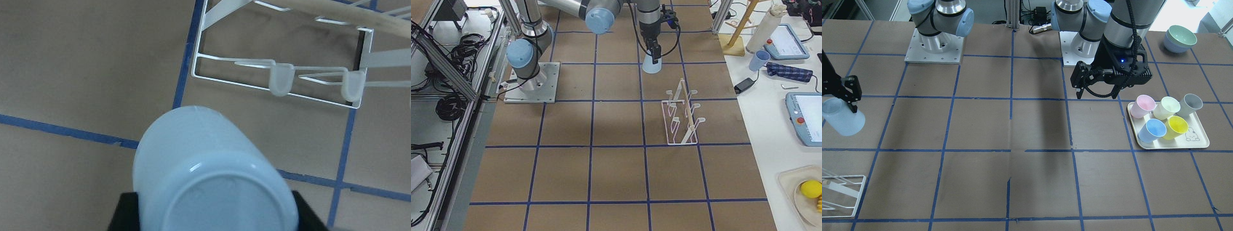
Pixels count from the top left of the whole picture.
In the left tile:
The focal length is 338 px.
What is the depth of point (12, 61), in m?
0.388
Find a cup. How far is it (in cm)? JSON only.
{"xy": [211, 201], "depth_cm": 13.2}
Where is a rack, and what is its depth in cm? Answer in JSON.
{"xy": [299, 0], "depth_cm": 26.0}
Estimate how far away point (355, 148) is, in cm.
45.8
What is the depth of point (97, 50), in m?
0.403
